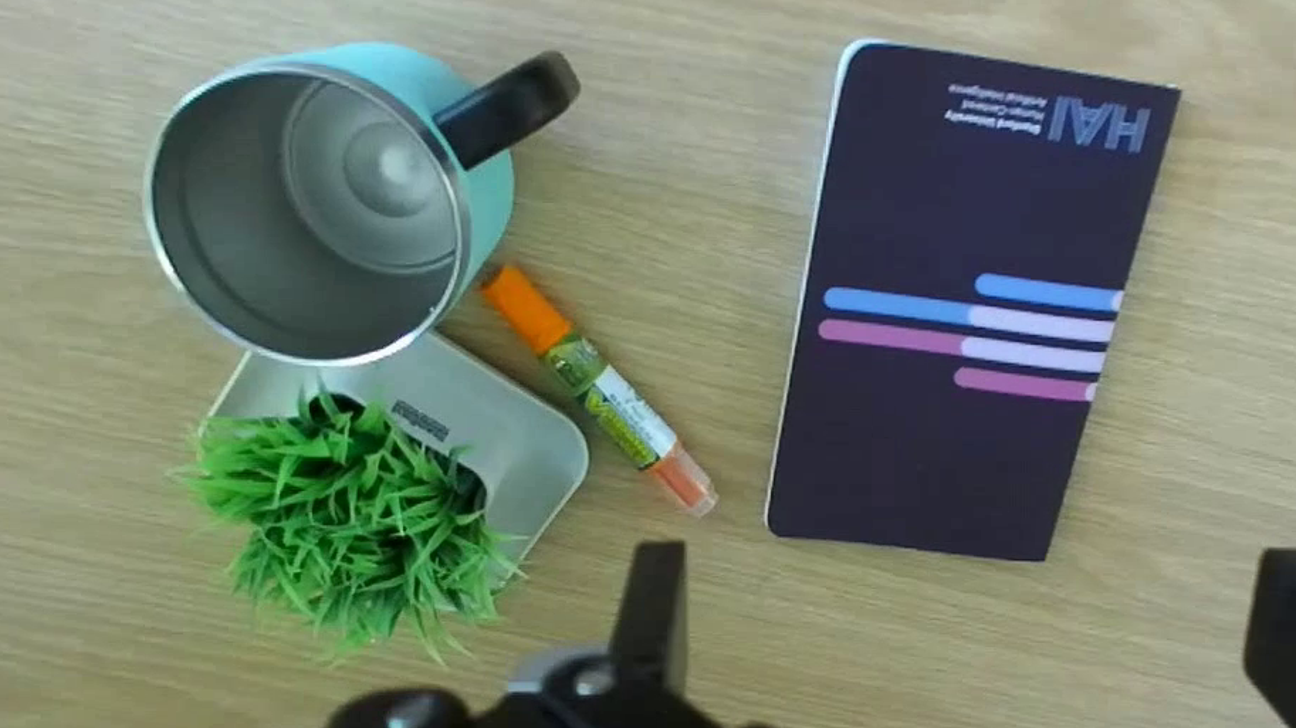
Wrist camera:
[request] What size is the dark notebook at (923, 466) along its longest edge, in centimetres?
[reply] Maybe 20.5 centimetres.
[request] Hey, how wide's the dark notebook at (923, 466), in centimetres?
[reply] About 13.1 centimetres, judging by the image.
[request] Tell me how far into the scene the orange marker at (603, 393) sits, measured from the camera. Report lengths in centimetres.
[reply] 41.7 centimetres or so.
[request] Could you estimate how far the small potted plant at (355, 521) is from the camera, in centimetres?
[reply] 37.3 centimetres, roughly.
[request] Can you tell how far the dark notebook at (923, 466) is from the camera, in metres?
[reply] The camera is 0.448 metres from the dark notebook at (923, 466).
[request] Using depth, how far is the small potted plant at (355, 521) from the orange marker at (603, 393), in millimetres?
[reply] About 104 millimetres, straight-line.
